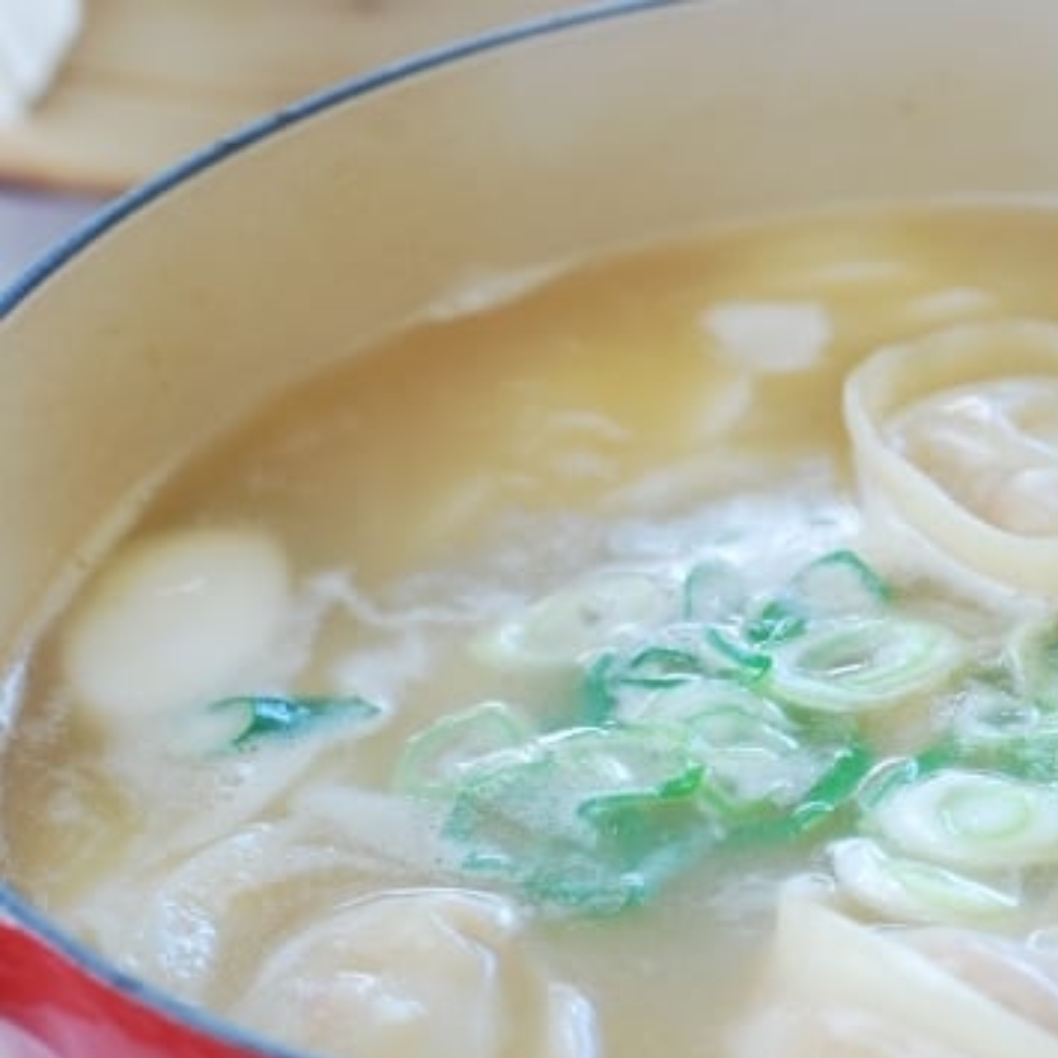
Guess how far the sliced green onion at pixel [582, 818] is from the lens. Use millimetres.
The sliced green onion at pixel [582, 818] sits about 513 millimetres away.

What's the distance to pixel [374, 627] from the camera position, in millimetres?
Somewhere near 559 millimetres.

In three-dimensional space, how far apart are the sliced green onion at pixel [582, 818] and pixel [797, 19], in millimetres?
About 182 millimetres apart.

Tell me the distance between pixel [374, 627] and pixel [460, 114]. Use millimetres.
It's about 107 millimetres.

